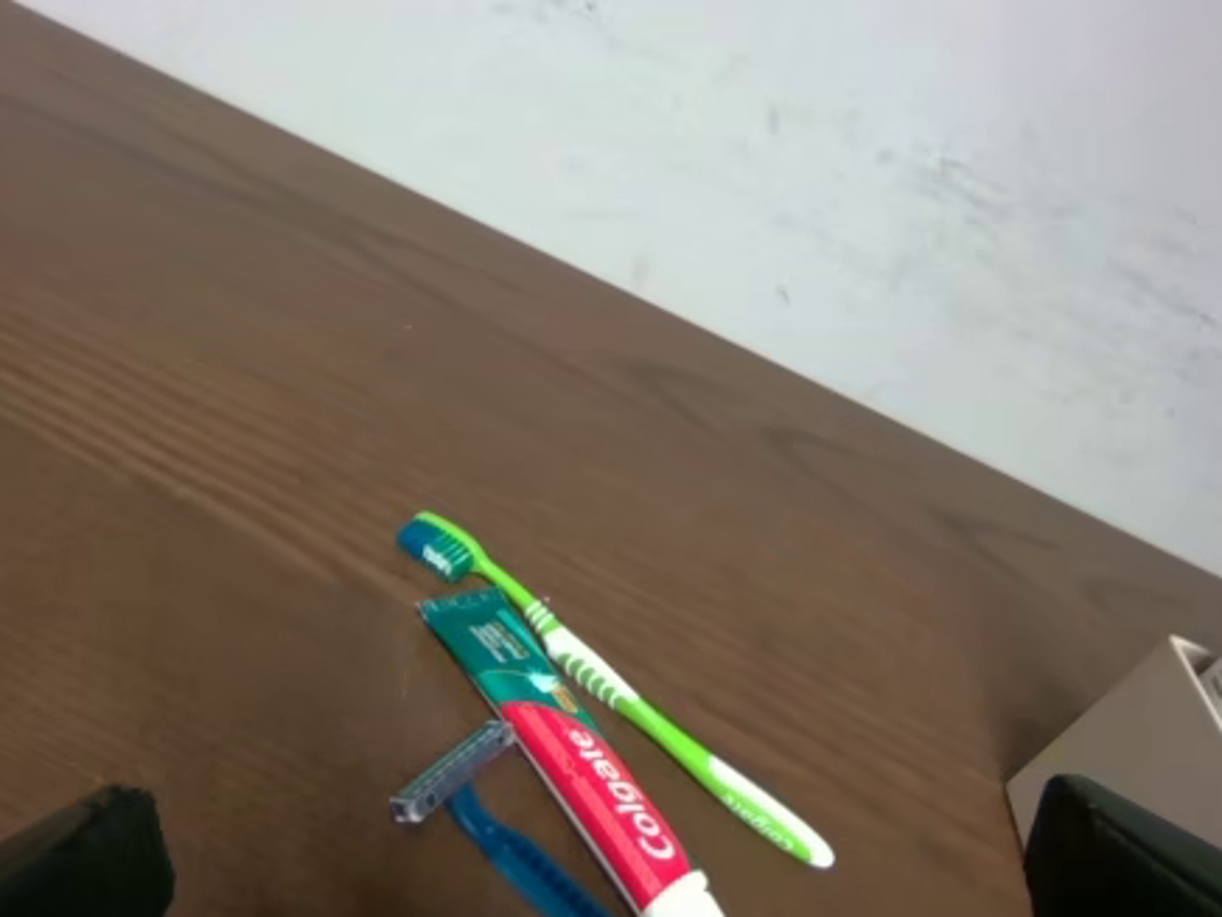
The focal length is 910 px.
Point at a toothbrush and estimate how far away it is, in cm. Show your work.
Pixel: (435, 537)
Edges: (412, 522), (834, 860)
Apparent span = √((834 − 412)² + (860 − 522)²) = 541 px
True span ≈ 18.4 cm
Depth = focal length × true span ÷ apparent span = 910 × 18.4 ÷ 541 = 31.0 cm
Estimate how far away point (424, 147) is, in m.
0.58
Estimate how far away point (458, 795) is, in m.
0.26
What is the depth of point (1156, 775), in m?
0.29
